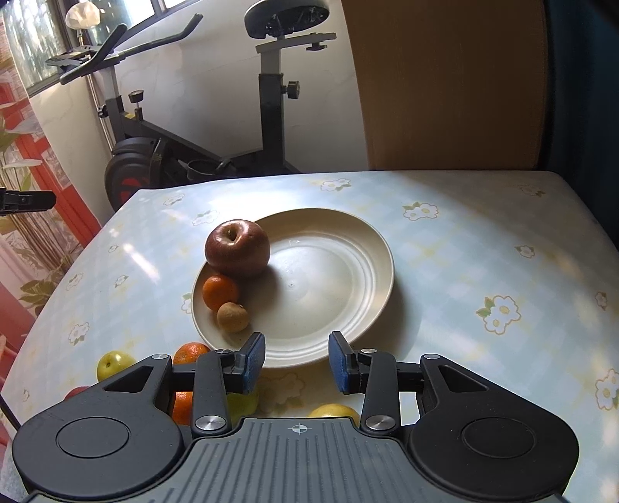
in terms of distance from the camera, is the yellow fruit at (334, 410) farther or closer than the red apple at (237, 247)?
closer
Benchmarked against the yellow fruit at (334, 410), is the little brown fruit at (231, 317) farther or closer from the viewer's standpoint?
farther
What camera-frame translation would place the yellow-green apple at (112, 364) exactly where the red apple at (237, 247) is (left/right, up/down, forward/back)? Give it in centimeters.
right 11 cm, then up 11 cm, then forward 5 cm
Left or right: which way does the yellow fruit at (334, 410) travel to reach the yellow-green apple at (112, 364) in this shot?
left
